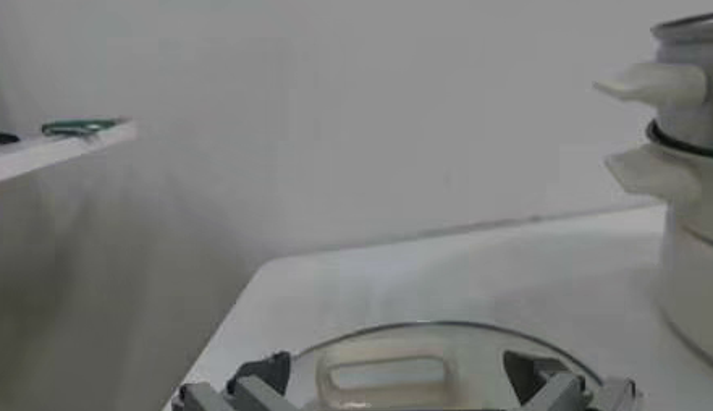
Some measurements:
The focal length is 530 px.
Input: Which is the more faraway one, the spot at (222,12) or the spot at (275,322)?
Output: the spot at (222,12)
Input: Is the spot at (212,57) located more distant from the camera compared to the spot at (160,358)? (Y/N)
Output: N
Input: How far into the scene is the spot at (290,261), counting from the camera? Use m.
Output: 0.696m
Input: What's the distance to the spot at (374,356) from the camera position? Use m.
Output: 0.316m
